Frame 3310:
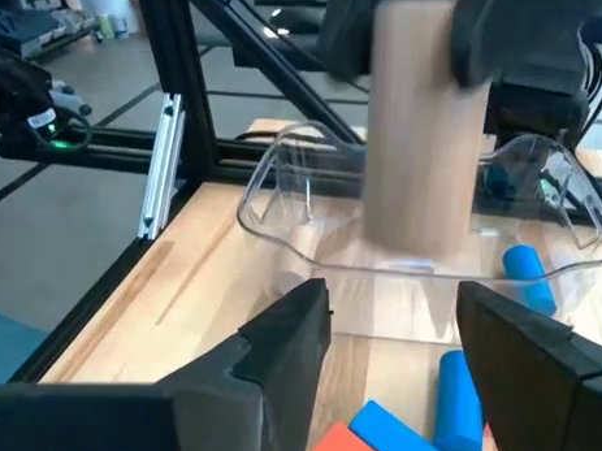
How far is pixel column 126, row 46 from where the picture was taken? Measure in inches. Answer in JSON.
{"value_in": 144.7}

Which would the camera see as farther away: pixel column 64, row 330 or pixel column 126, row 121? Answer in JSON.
{"value": "pixel column 126, row 121"}

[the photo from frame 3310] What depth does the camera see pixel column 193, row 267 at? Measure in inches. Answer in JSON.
{"value_in": 16.1}

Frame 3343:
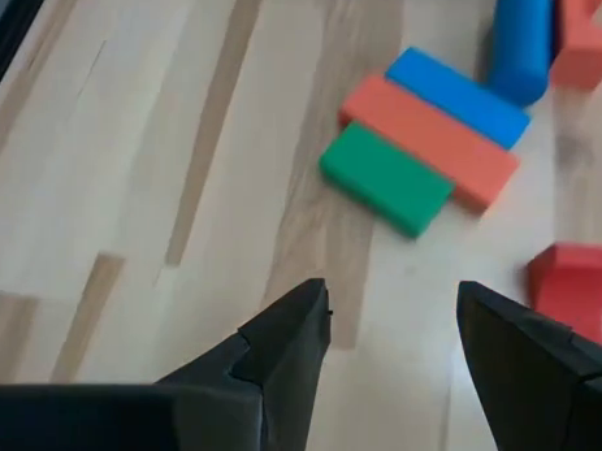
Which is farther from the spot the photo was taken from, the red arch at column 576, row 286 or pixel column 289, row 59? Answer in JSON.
{"value": "pixel column 289, row 59"}

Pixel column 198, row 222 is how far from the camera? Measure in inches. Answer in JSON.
{"value_in": 8.6}

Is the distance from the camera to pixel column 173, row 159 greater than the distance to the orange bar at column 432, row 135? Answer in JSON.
{"value": true}

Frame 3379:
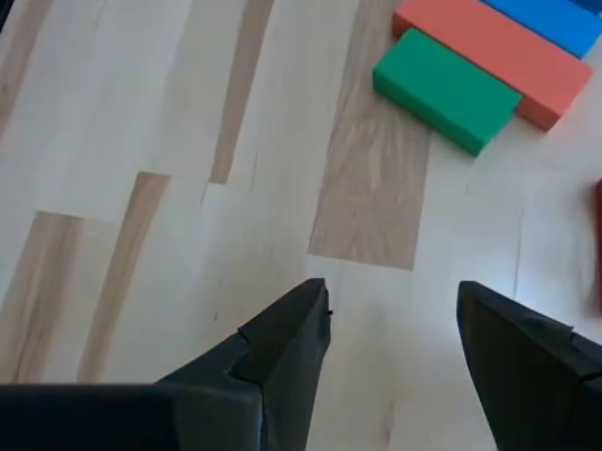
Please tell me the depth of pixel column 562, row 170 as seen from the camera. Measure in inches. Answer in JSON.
{"value_in": 6.8}

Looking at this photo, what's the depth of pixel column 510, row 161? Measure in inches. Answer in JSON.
{"value_in": 7.0}

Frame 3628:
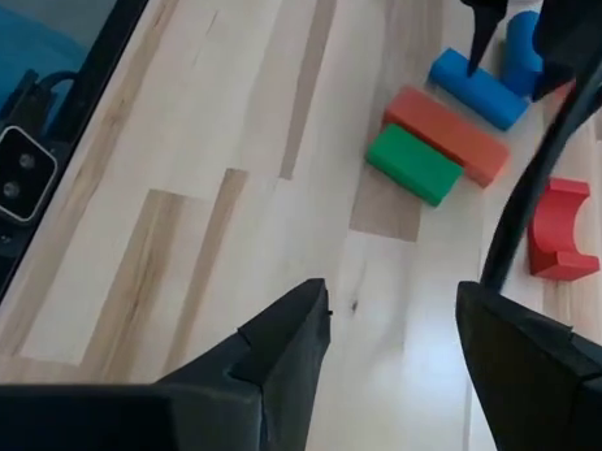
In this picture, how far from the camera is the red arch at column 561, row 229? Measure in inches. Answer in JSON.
{"value_in": 10.2}

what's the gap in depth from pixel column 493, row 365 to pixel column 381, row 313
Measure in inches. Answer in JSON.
{"value_in": 6.9}

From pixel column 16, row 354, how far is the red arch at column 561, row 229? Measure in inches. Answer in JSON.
{"value_in": 13.0}

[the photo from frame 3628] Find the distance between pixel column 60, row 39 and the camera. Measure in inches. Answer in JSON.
{"value_in": 25.3}

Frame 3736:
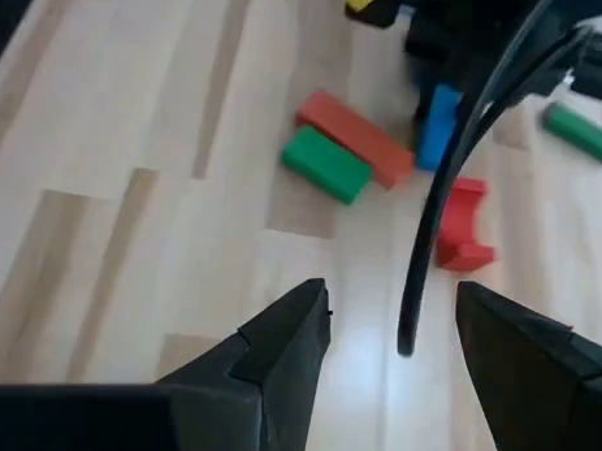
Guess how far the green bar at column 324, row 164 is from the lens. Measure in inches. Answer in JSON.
{"value_in": 11.5}

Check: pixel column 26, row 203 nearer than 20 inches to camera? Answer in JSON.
{"value": true}

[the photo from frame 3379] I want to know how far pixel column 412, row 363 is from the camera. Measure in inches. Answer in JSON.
{"value_in": 6.5}

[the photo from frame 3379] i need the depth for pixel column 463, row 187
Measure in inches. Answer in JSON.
{"value_in": 7.0}

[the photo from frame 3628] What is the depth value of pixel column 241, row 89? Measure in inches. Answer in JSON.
{"value_in": 12.3}

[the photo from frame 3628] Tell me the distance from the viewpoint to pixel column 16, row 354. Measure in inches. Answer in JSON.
{"value_in": 9.7}

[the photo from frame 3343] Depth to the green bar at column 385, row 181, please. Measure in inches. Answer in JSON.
{"value_in": 7.7}

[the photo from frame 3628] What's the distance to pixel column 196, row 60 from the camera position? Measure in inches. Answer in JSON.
{"value_in": 12.6}

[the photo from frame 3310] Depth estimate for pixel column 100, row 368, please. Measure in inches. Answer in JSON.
{"value_in": 13.0}

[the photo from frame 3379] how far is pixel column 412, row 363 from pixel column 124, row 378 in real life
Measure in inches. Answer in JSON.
{"value_in": 4.7}

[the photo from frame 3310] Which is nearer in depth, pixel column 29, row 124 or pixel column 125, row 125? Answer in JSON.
{"value": "pixel column 29, row 124"}

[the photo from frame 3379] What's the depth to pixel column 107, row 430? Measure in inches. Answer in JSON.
{"value_in": 1.5}

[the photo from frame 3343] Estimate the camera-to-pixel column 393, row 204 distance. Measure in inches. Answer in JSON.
{"value_in": 7.5}

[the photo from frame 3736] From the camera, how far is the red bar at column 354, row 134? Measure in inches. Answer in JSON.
{"value_in": 12.0}

